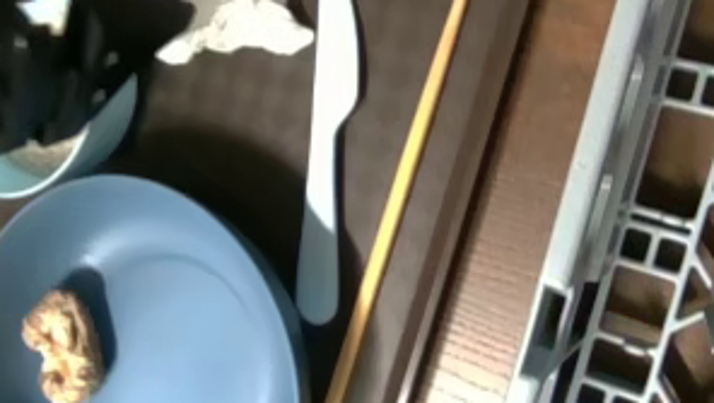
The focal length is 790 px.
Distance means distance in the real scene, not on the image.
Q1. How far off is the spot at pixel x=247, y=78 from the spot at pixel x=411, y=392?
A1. About 17.3 cm

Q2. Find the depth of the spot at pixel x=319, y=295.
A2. About 37.9 cm

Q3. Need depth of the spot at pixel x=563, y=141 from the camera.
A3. About 33.7 cm

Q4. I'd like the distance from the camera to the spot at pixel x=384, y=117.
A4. About 36.7 cm

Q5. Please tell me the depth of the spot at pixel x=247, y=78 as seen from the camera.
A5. About 39.6 cm

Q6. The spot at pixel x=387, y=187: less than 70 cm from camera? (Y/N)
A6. Y

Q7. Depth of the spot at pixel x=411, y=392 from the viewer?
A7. About 36.4 cm

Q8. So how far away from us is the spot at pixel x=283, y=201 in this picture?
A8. About 38.8 cm

